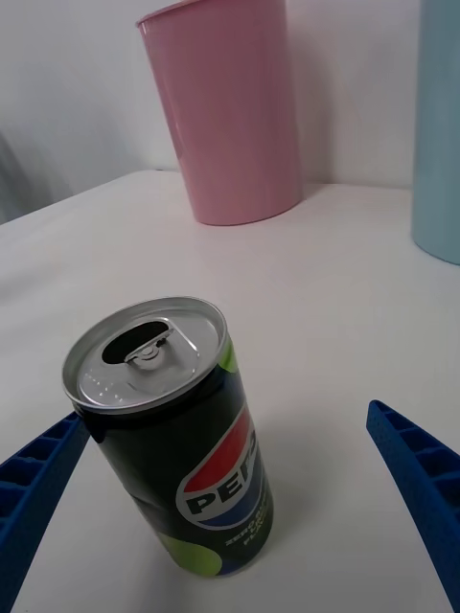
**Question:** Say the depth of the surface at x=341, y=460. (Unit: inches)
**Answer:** Looks like 7.1 inches.

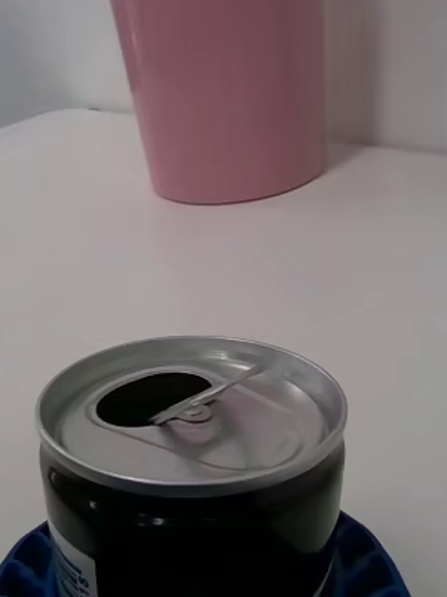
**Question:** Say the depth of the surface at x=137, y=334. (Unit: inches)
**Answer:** Looks like 12.3 inches.

